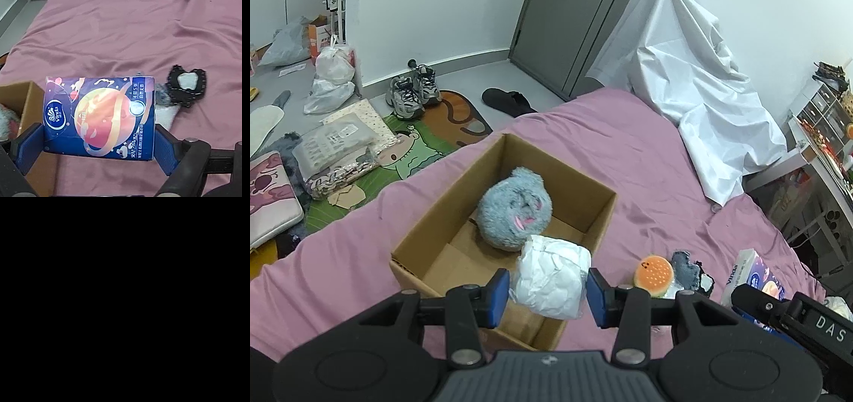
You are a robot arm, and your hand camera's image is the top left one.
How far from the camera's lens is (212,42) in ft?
1.185

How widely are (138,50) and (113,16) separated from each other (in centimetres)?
11.8

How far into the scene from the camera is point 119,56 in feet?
1.334

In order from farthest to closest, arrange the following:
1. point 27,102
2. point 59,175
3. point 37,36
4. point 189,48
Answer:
point 37,36 > point 189,48 > point 59,175 > point 27,102

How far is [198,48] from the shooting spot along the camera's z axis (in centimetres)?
36.4

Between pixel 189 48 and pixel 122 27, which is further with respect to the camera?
pixel 122 27

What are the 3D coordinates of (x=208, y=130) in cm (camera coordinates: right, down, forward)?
(10.7, 4.1, 29.0)

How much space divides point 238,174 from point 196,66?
0.292 meters

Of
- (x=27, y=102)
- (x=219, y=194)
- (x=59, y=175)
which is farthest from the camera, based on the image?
(x=59, y=175)

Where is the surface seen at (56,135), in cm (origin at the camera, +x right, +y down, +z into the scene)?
(-3.5, 2.1, 13.1)

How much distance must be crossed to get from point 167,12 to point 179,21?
53 mm

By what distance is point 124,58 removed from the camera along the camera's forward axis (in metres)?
0.400

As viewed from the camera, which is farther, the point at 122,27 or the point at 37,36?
the point at 37,36

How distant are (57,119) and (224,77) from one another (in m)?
0.262

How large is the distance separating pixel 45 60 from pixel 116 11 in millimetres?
174

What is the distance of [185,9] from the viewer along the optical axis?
0.419 metres

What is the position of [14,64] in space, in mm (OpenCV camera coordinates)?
(-225, -68, 485)

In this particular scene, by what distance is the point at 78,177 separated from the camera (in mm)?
321

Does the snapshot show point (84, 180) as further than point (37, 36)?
No

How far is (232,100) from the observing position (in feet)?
0.977

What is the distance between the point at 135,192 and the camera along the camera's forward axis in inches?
11.30

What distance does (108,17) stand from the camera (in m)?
0.473

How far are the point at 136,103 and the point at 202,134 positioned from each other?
7.55 inches
